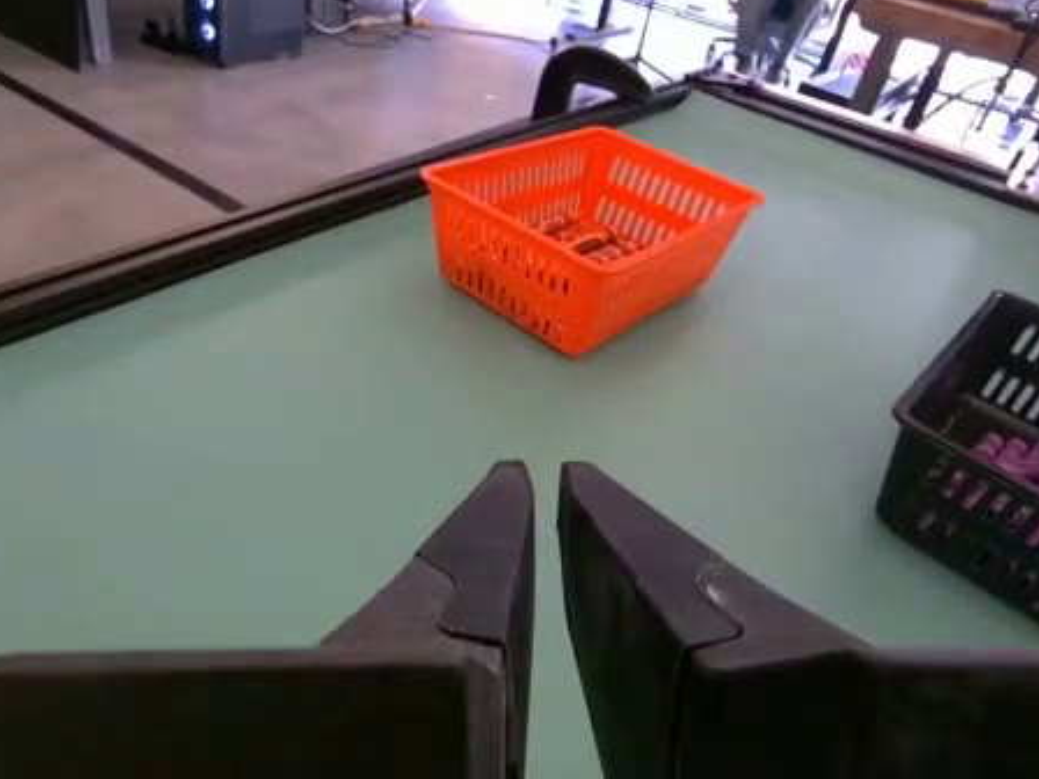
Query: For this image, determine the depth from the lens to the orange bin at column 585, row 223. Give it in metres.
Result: 0.460 metres
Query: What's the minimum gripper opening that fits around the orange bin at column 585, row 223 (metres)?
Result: 0.171 metres
